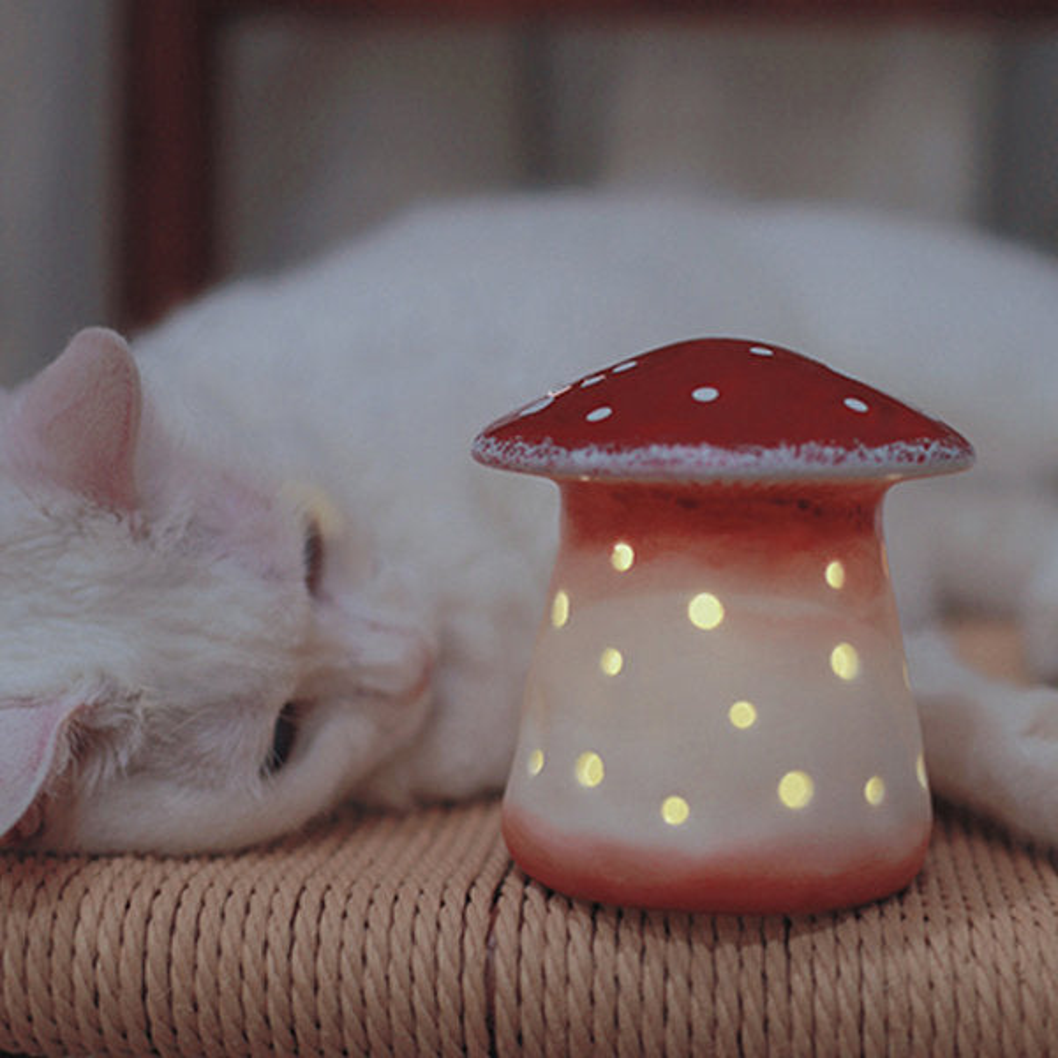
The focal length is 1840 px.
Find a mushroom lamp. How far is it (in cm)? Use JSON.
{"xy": [722, 635], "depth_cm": 41.1}
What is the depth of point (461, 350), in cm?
60.3
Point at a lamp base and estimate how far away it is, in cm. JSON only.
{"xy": [707, 871], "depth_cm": 40.6}
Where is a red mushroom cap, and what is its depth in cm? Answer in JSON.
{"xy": [720, 424], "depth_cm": 39.1}
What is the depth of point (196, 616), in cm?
47.8
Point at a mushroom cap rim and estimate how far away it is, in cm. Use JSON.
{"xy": [729, 461], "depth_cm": 38.6}
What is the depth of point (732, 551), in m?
0.41
